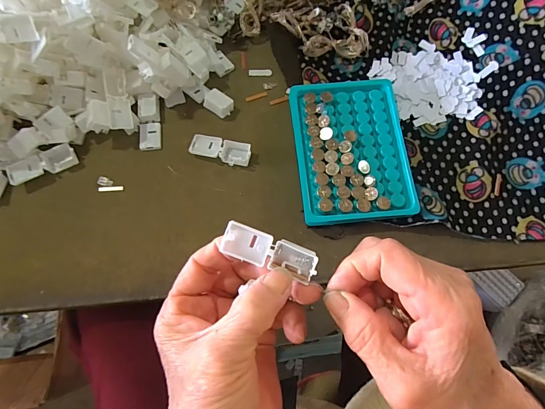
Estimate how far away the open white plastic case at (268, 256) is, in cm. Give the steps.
Edge pixels: (222, 236), (316, 271)
True span ≈ 5.8 cm
Span in pixels = √((316 - 222)² + (271 - 236)²) = 100 px
Focal length ≈ 340 px
Depth = focal length · true span / span in pixels = 340 · 5.8 / 100 = 19.7 cm
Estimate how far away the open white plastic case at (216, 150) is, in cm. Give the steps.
Edge pixels: (189, 145), (250, 157)
True span ≈ 5.8 cm
Span in pixels = √((250 - 189)² + (157 - 145)²) = 62 px
Depth = focal length · true span / span in pixels = 340 · 5.8 / 62 = 31.8 cm
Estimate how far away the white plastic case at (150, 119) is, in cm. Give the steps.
Edge pixels: (148, 96), (150, 150)
True span ≈ 5.2 cm
Span in pixels = √((150 - 148)² + (150 - 96)²) = 54 px
Depth = focal length · true span / span in pixels = 340 · 5.2 / 54 = 32.7 cm
